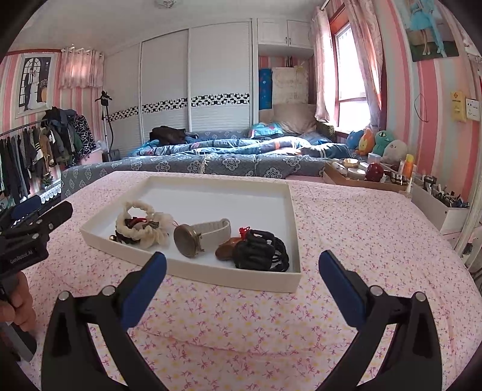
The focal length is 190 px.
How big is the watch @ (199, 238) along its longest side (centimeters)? 7.7 centimeters.
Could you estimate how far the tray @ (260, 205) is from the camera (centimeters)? 36.0 centimeters.
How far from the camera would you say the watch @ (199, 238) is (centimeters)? 22.1 centimeters.
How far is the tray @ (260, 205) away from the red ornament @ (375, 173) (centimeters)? 48.1 centimeters.
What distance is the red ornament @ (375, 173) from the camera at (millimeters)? 527 millimeters.
